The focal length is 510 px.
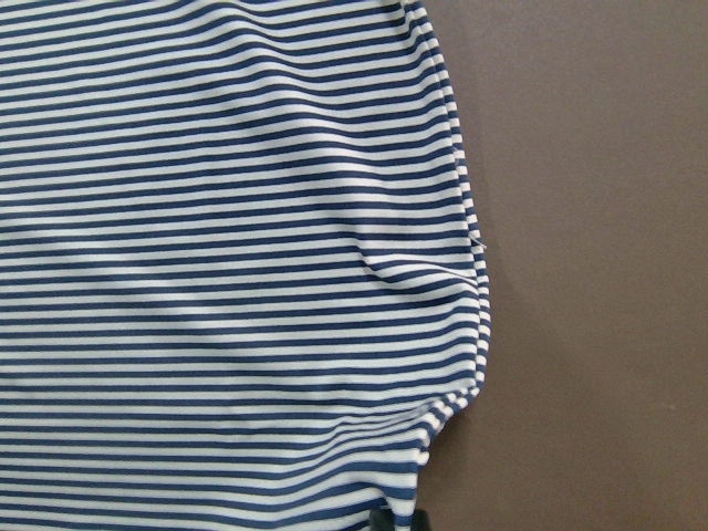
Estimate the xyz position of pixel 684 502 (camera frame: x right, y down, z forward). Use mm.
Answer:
(123, 89, 189)

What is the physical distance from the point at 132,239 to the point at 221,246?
4.2 cm

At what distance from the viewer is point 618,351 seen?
19.5 cm

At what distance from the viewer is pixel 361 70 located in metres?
0.214

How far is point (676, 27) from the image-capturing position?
7.64 inches

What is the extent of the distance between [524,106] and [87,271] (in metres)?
0.197

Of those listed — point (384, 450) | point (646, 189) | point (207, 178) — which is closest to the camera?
point (384, 450)

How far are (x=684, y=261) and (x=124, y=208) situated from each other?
229mm

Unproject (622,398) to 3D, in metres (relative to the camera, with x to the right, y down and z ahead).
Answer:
(0.101, 0.051, 0.194)

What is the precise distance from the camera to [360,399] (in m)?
0.201

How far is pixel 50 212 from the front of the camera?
0.756ft

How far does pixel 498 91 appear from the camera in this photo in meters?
0.204

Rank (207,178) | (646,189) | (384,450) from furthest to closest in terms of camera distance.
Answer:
1. (207,178)
2. (646,189)
3. (384,450)

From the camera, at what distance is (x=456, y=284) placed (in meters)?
0.199

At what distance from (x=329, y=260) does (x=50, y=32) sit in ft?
0.557

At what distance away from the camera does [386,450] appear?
0.559 ft

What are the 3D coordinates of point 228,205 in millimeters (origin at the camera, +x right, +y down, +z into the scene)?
(-54, -25, 217)

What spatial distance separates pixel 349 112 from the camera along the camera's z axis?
0.214 meters

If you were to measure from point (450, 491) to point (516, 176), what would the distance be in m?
0.127

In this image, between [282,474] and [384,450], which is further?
[282,474]

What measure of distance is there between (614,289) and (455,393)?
7.3cm

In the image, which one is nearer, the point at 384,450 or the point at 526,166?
the point at 384,450

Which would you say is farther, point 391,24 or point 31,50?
point 31,50
